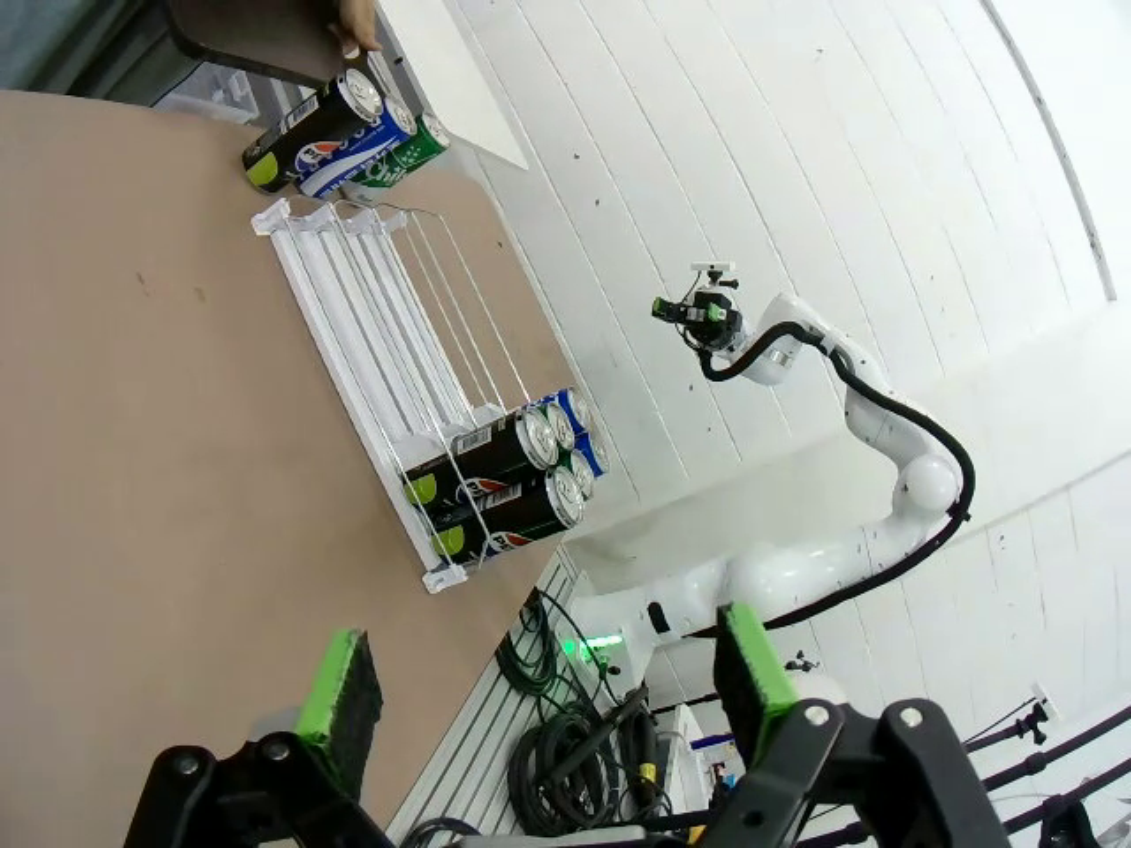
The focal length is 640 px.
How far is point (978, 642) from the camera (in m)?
2.26
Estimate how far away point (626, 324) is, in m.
2.08
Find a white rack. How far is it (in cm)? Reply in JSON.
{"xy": [407, 401], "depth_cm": 62.9}
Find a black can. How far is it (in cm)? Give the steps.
Pixel: (539, 507)
Opposite edges: (435, 548), (578, 491)
Span in pixels = √((578 - 435)² + (548 - 491)²) = 154 px
Actual span ≈ 13.8 cm
Distance from the camera = focal length × actual span / span in pixels = 640 × 13.8 / 154 = 57.4 cm
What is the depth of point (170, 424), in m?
0.36
